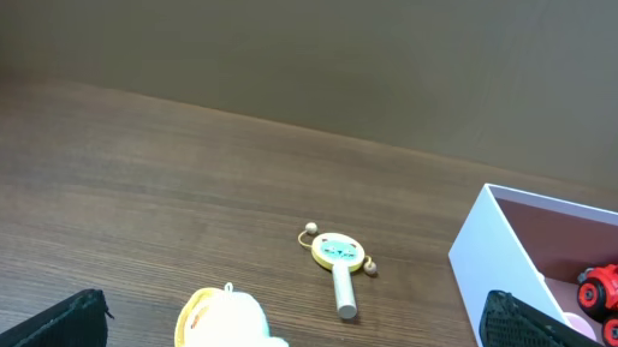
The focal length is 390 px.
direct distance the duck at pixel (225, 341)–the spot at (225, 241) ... 16.9cm
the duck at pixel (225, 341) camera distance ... 19.8cm
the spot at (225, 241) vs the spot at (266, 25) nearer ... the spot at (225, 241)
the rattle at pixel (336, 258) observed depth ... 35.7cm
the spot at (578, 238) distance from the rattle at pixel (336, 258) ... 24.1cm
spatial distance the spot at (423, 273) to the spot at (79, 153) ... 39.6cm
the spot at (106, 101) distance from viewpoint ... 56.0cm
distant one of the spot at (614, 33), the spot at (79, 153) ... the spot at (614, 33)
